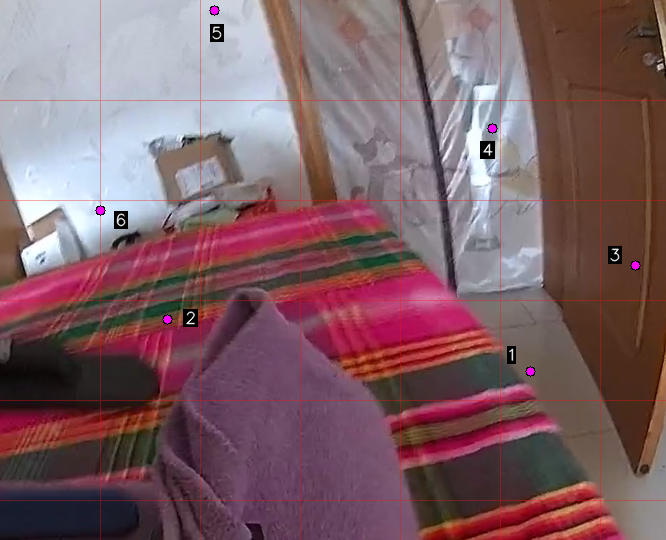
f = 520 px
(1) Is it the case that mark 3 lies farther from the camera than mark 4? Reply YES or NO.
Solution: NO.
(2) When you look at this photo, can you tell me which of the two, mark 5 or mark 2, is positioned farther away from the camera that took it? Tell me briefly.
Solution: Of mark 5 and mark 2, the one with the larger depth is mark 5.
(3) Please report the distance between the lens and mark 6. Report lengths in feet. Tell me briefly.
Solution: Mark 6 lies at roughly 5.1 feet from the camera.
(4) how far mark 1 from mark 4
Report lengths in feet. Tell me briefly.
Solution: distance from mark 1 to mark 4 is roughly 2.9 feet
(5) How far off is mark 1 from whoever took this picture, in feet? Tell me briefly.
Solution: In camera coordinates, mark 1 has a depth of 5.0 feet.
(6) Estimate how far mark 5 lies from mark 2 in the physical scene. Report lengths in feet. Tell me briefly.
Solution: The vector from mark 2 to mark 5 has a length of 4.3 feet.
